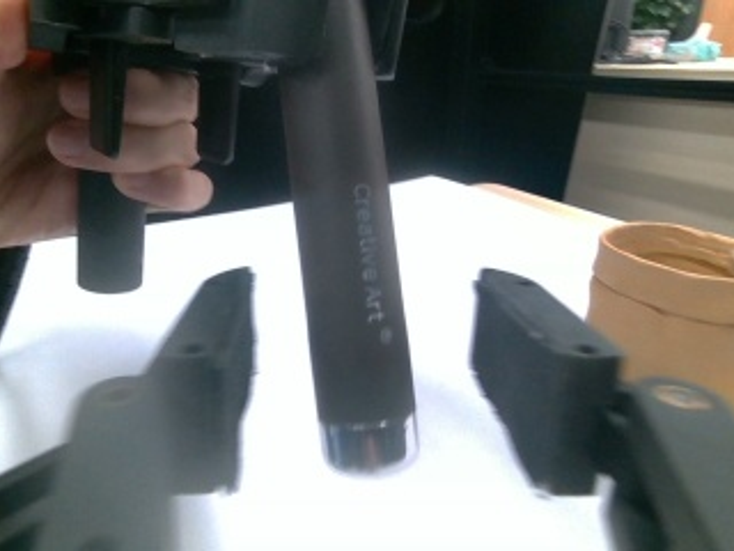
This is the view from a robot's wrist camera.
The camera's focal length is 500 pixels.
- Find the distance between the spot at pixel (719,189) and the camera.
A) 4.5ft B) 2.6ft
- A
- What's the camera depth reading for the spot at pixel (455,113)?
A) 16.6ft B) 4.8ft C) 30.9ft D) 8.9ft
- B
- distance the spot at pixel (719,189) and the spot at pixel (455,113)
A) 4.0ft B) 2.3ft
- B
